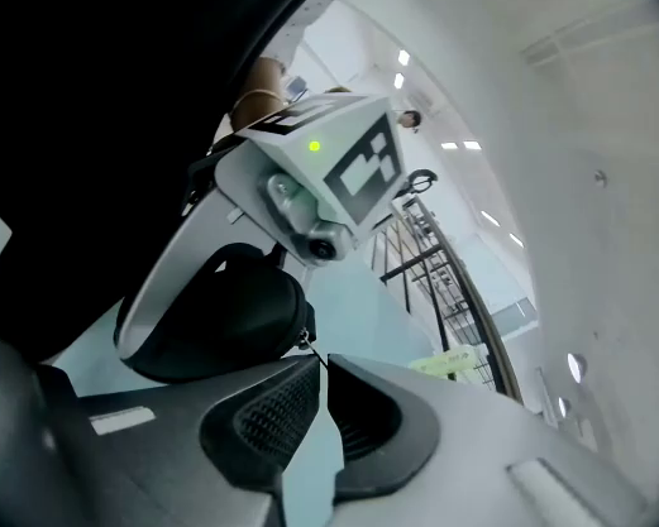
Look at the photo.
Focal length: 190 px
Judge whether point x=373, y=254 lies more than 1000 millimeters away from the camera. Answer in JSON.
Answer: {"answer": true}
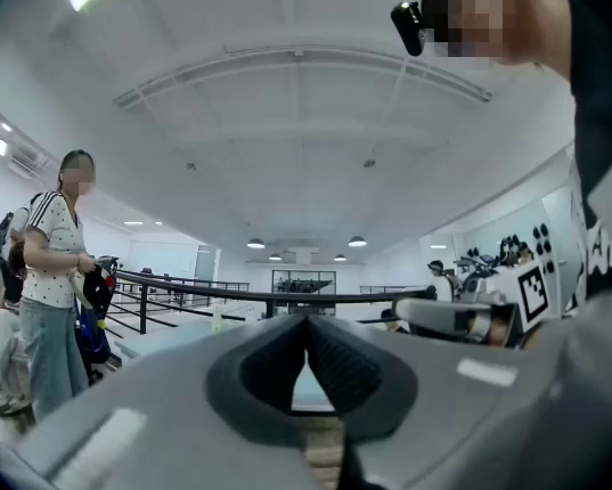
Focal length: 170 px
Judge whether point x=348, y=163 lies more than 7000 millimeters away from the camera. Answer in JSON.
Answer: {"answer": false}
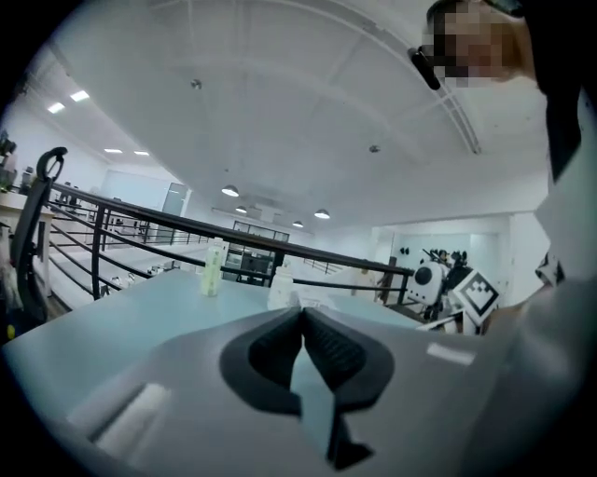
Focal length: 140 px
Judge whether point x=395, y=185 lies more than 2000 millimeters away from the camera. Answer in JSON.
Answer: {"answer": true}
